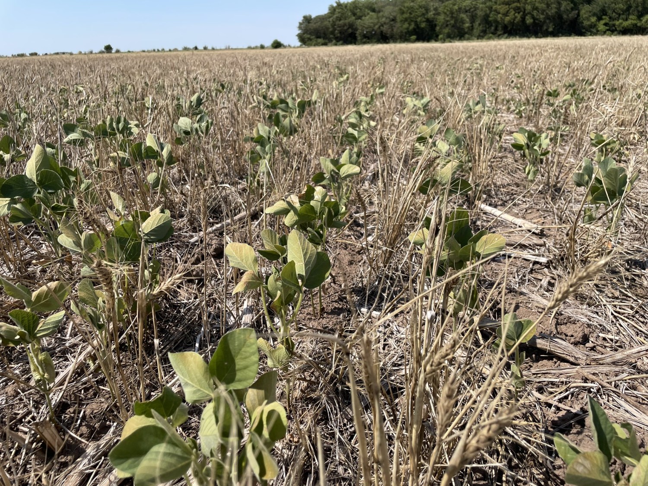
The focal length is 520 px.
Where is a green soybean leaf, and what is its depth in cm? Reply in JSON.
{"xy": [601, 428], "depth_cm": 52.7}
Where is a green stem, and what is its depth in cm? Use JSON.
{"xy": [267, 312], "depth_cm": 78.1}
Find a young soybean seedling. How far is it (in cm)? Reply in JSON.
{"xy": [283, 278], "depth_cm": 68.6}
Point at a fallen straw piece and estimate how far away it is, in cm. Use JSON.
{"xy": [512, 219], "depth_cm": 129.0}
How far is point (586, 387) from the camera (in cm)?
78.2
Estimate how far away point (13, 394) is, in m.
0.776
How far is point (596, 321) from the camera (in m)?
0.918
